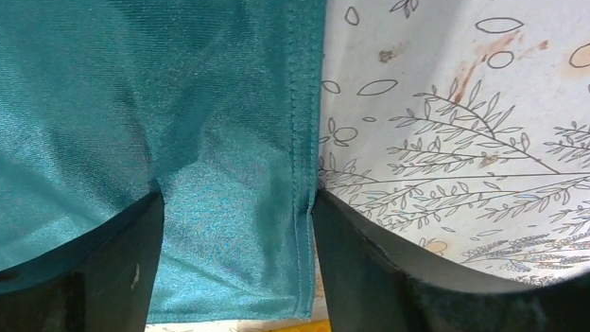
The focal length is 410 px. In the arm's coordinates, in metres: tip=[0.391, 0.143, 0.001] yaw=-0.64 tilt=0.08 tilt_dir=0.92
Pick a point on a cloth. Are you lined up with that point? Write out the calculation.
Cloth: at (78, 57)
Where the gripper would land: (237, 199)
Error right in the picture: about -0.039 m
Error up in the picture: about 0.062 m
Picture right, in the arm's axes = (cos(yaw), sin(yaw)) = (cos(-0.64), sin(-0.64)) = (0.802, -0.597)
Picture up, in the arm's axes = (-sin(yaw), cos(yaw)) = (0.597, 0.802)
Move = error right * picture right + error up * picture up = -0.039 * (0.802, -0.597) + 0.062 * (0.597, 0.802) = (0.006, 0.073) m
New position = tip + move = (0.391, 0.143) + (0.006, 0.073) = (0.397, 0.216) m
Length of the move = sqrt(0.006^2 + 0.073^2) = 0.073 m
Lined up (within 0.02 m)? 0.073 >= 0.02, so no
